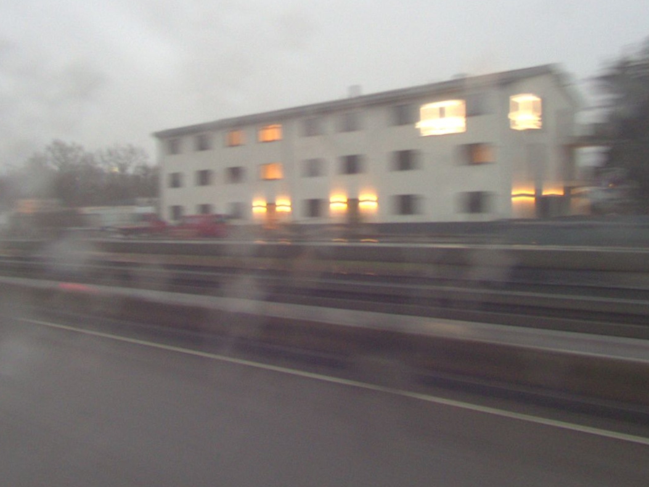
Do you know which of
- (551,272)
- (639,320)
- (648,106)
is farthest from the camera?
(648,106)

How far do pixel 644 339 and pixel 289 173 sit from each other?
41.9 metres

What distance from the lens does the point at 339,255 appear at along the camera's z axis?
7.39 meters

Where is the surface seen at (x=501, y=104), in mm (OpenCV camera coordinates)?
(10404, -7997, 36923)

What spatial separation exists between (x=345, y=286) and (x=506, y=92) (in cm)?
3260

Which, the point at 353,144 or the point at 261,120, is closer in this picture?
the point at 353,144

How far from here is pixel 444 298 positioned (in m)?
6.44

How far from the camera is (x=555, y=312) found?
5798 millimetres

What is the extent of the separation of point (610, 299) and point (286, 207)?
4143 centimetres

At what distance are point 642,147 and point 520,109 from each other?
23.7ft

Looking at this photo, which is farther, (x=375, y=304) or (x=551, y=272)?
(x=375, y=304)

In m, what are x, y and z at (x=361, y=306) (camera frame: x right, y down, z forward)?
(0.41, 0.67, 6.95)

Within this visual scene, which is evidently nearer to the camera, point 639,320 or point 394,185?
point 639,320

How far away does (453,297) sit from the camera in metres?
6.34

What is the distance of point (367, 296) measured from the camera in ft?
22.9

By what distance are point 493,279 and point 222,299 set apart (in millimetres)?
3615

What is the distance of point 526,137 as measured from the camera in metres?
38.3

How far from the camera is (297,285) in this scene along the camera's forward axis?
7.59 metres

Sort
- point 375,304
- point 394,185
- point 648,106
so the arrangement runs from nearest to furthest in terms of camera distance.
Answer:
point 375,304 → point 648,106 → point 394,185

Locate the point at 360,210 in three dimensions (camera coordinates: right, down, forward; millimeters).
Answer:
(2448, -2244, 42758)

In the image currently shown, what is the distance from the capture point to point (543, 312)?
19.3 feet

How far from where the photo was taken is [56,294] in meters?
13.0

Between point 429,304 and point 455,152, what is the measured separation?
33597mm
